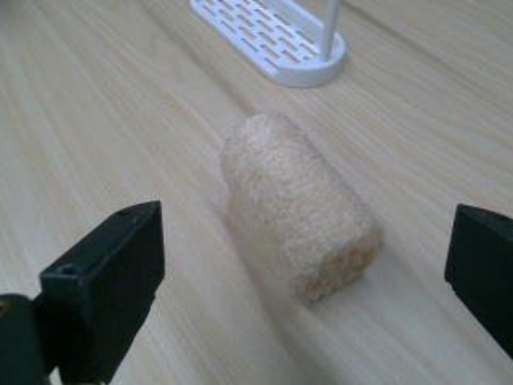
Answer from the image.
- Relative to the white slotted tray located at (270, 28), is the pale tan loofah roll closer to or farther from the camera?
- closer
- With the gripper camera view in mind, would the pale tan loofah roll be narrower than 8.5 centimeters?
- yes
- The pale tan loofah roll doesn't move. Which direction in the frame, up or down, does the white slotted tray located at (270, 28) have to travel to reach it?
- down
